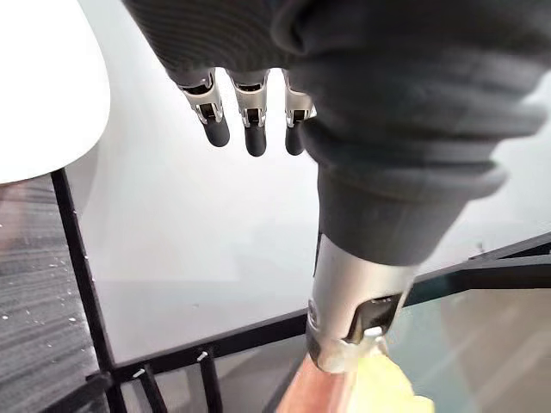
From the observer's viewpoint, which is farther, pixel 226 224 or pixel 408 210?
pixel 226 224

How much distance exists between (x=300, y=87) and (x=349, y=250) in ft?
0.159

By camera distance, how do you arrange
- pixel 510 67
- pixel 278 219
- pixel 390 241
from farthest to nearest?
pixel 278 219
pixel 390 241
pixel 510 67

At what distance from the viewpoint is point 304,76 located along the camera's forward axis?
2.47 inches

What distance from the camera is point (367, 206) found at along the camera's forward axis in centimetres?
6.9

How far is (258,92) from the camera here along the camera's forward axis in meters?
0.153

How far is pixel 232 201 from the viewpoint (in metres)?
0.569

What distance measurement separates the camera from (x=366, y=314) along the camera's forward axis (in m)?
0.089

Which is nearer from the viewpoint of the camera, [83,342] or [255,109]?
[255,109]

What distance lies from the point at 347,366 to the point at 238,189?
492 mm

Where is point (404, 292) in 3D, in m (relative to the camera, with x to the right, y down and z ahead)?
(0.040, 0.026, 0.086)

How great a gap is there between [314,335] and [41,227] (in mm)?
738

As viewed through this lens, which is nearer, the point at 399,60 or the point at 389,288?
the point at 399,60

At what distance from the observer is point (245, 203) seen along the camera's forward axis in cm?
56.3

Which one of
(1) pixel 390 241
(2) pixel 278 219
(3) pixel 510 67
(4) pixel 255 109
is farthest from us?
(2) pixel 278 219

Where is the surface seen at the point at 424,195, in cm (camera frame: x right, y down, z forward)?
(3.3, -0.4, 6.2)

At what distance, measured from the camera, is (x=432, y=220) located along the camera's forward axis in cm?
6.8

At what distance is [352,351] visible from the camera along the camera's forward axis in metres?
0.099

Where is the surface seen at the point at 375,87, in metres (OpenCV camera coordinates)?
(0.019, -0.025, 0.052)

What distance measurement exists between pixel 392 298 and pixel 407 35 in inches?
2.83

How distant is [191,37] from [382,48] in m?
0.053

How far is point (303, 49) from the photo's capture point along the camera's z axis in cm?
6.0
